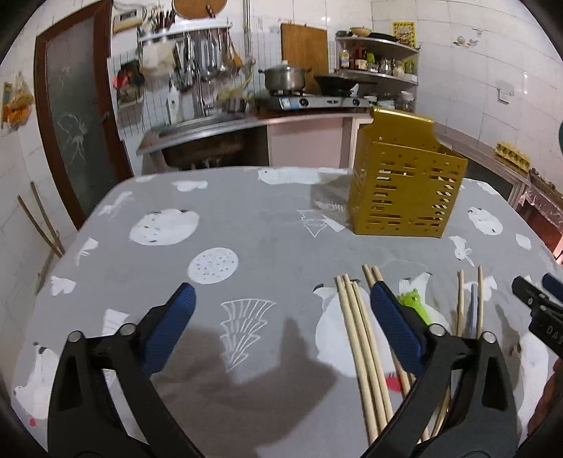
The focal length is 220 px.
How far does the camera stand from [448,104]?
1179 millimetres

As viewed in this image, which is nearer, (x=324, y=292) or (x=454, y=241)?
(x=324, y=292)

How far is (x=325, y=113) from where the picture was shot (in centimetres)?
109.2

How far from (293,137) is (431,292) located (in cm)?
107.2

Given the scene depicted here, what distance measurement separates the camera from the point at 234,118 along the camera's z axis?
102.5 cm

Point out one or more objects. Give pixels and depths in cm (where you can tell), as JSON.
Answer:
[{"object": "wooden cutting board", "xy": [304, 51], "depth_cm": 128.9}, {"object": "green-handled utensil", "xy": [413, 302]}, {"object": "gas stove", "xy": [316, 101], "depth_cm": 108.0}, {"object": "sink", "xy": [196, 123], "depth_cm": 103.1}, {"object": "yellow perforated utensil holder", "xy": [404, 183], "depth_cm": 23.6}, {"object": "dark wok", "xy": [334, 83], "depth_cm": 119.1}]

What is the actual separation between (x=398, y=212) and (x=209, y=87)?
4.524 feet

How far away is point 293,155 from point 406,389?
1.189 meters

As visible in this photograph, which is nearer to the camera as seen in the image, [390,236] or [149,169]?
[390,236]

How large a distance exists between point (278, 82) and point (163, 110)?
75.8 cm

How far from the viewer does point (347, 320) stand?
0.615ft

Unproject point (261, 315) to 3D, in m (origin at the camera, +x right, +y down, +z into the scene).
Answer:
(-0.019, 0.087, 0.196)

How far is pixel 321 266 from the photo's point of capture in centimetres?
24.4

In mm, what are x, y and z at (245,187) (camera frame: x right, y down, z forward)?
(-65, -66, 389)

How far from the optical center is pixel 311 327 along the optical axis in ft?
0.607

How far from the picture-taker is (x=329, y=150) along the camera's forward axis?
1.313 meters

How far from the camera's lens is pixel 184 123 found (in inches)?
42.26

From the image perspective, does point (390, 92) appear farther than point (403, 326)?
Yes
